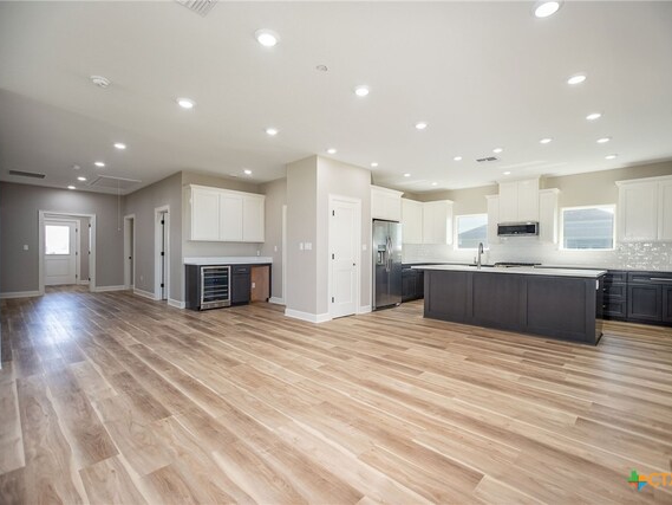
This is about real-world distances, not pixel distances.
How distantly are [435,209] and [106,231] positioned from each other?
9.21 metres

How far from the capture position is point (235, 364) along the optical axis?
335cm

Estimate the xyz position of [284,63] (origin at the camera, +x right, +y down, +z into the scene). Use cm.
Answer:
(-43, -161, 269)

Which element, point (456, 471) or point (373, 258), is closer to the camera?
point (456, 471)

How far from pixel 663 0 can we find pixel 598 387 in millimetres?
2892

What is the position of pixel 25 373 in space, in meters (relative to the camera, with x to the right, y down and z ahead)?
(-2.98, 1.16, 3.17)

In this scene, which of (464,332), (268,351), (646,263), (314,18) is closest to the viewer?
(314,18)

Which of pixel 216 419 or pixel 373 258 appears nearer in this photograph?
pixel 216 419

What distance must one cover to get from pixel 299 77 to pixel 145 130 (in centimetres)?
267

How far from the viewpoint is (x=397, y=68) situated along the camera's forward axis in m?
2.71

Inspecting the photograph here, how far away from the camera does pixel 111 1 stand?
208cm

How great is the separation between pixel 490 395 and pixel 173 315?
5.38m

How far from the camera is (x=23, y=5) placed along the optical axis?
217 centimetres

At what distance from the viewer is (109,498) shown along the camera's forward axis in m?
1.57

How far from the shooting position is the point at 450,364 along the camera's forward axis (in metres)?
3.26

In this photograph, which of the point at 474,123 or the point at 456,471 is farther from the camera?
the point at 474,123

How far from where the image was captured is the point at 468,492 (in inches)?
60.7

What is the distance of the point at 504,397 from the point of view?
98.8 inches

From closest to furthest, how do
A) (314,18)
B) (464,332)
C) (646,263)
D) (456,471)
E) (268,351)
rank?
(456,471) < (314,18) < (268,351) < (464,332) < (646,263)

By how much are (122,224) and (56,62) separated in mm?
7736

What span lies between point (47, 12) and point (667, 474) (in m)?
4.73

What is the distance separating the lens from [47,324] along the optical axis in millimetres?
5145

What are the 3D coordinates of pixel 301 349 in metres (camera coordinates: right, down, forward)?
(-0.40, 1.17, 3.83)
